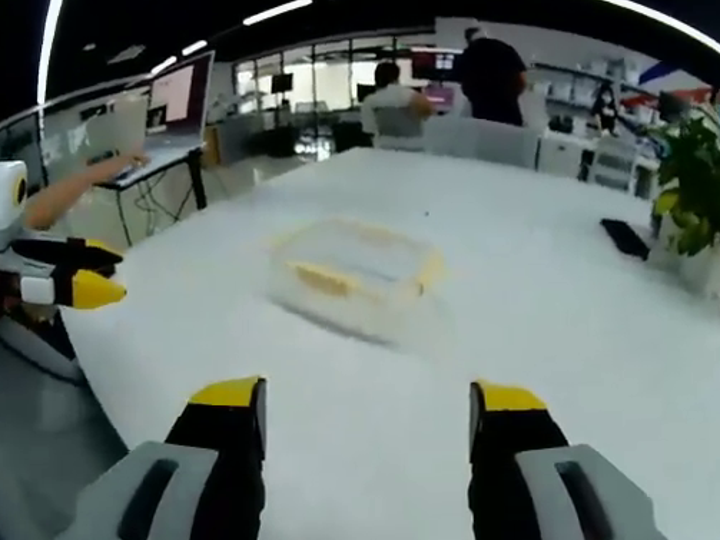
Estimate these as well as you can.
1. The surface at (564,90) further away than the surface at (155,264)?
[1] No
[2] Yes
2
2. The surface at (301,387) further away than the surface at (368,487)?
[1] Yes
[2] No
1
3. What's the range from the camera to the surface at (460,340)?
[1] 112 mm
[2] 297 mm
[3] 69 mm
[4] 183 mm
2
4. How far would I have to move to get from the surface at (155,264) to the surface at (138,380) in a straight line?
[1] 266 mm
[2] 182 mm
1
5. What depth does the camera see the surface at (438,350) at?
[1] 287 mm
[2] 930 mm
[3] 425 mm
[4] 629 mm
1
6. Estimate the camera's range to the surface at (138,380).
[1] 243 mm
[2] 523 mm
1
